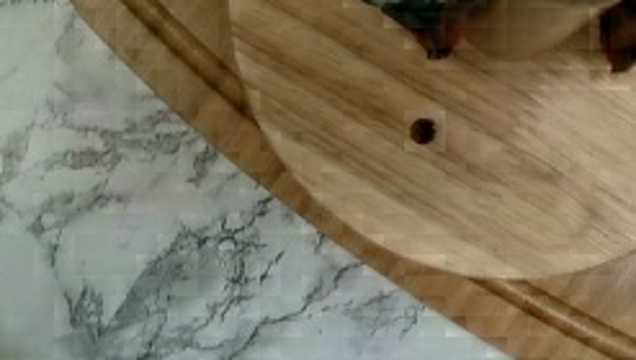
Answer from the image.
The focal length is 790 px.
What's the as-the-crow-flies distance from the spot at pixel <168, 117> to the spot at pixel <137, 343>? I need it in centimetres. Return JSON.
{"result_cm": 8.7}
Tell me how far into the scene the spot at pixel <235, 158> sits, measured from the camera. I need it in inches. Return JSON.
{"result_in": 11.1}
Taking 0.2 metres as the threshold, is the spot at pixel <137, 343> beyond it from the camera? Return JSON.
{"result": true}
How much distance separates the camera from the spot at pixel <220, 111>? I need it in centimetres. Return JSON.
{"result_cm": 28.3}
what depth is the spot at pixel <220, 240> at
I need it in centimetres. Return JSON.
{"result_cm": 30.2}
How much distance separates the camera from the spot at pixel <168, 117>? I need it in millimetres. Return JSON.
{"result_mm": 305}
